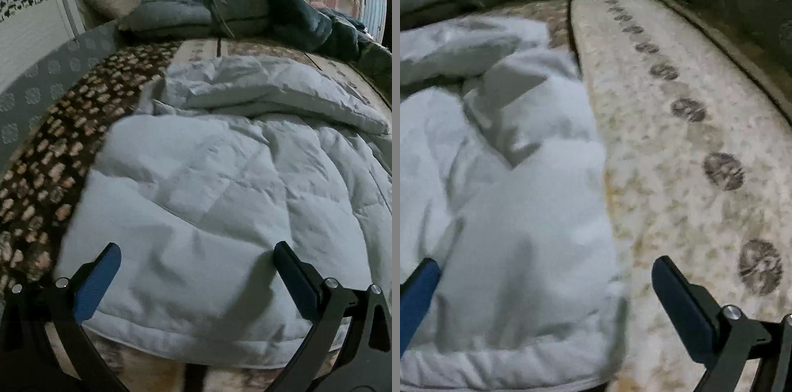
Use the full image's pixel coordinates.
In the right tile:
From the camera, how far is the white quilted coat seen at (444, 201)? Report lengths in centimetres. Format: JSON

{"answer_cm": 15.3}

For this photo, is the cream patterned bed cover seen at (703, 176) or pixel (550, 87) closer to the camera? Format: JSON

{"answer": "pixel (550, 87)"}

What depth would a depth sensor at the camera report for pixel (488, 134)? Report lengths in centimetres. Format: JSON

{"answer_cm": 19.1}

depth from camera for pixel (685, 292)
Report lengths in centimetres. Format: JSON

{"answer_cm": 9.0}

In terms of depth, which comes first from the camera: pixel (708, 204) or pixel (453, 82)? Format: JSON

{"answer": "pixel (708, 204)"}

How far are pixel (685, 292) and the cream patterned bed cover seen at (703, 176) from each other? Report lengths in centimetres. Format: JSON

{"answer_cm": 16.7}

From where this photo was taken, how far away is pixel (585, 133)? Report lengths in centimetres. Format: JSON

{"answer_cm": 18.7}

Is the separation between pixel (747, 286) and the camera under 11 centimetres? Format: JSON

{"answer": false}

